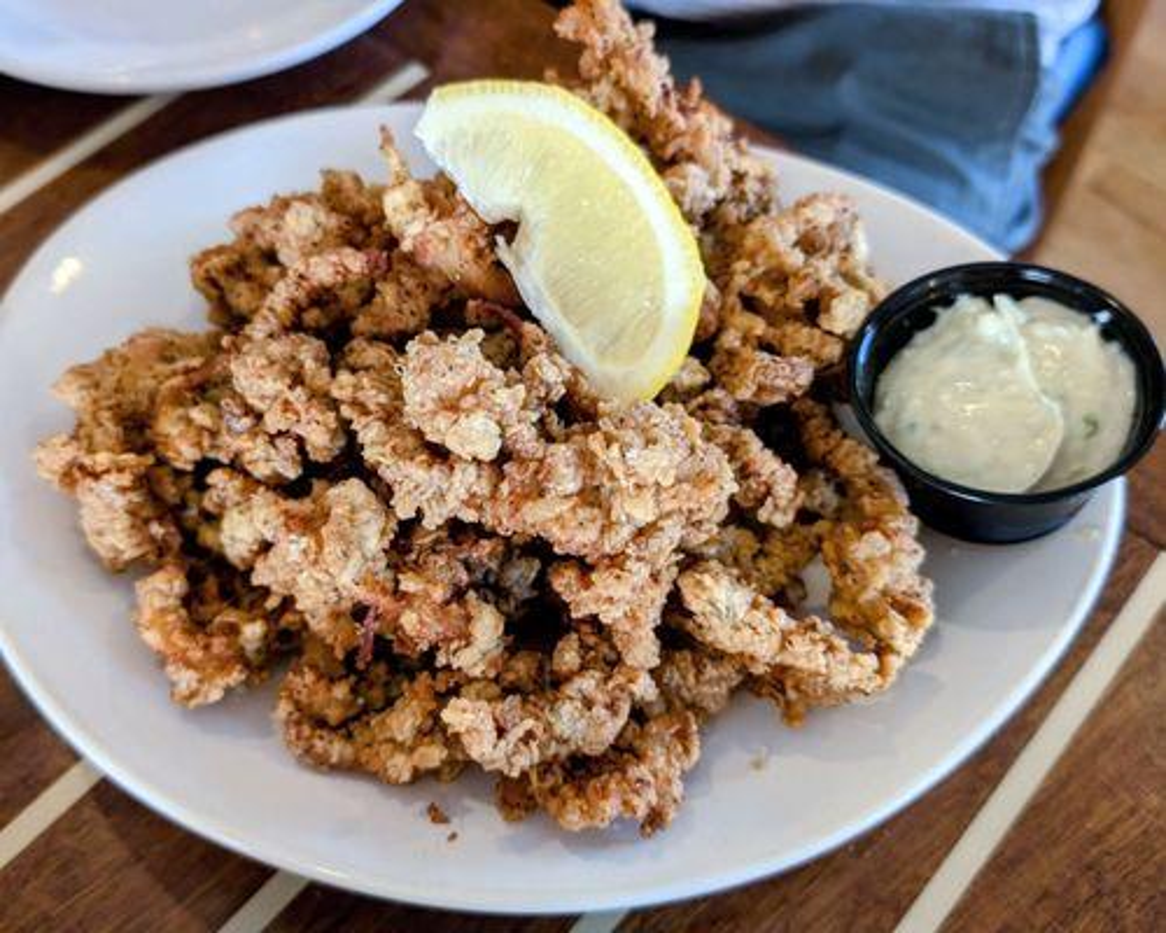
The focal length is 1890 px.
the white dipping sauce at pixel (1008, 395) width, estimated:
51 millimeters
the white dipping sauce at pixel (1008, 395) depth value:
368 millimeters
the lemon wedge at pixel (577, 227) grasp width:
32 millimeters
lens-to-lemon wedge at pixel (577, 227) distance:
353 millimeters
